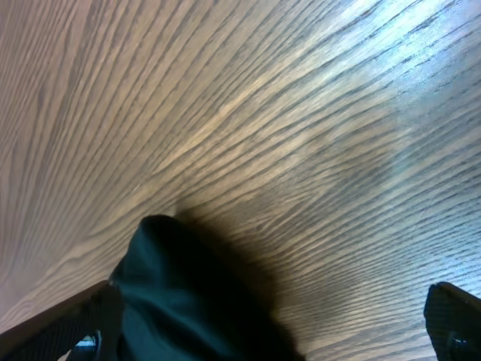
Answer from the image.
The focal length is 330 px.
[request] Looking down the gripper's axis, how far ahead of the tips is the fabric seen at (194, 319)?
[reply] 2.6 inches.
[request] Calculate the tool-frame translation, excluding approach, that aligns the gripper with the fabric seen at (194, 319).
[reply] Left: 1.8 inches, down: 3.2 inches.
